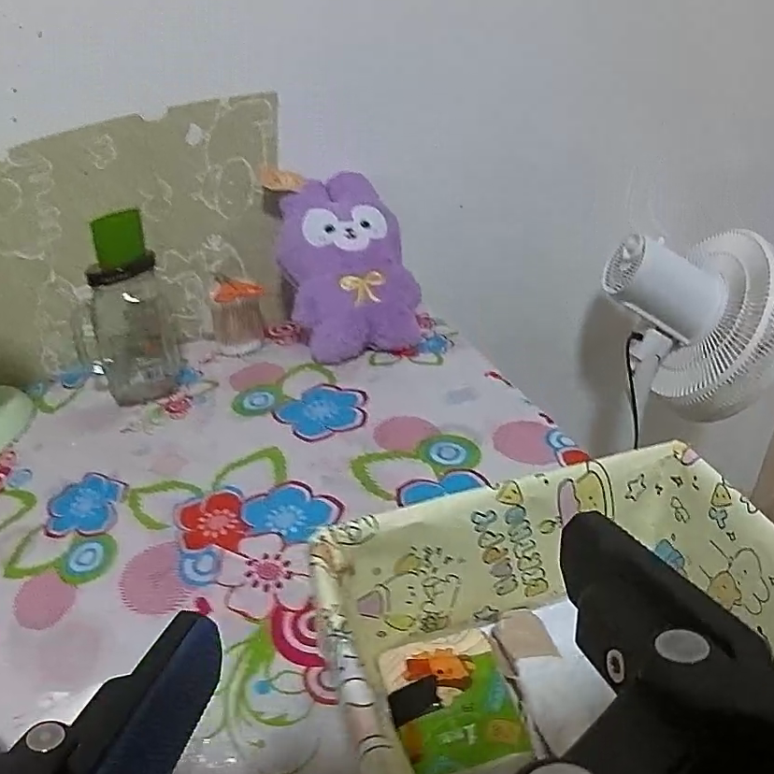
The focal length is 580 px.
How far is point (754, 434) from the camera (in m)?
1.228
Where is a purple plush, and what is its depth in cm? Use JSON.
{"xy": [341, 236], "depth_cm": 56.2}
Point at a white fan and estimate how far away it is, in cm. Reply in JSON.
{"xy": [725, 312], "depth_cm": 68.5}
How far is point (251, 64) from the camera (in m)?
0.503
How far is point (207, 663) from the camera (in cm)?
10.6
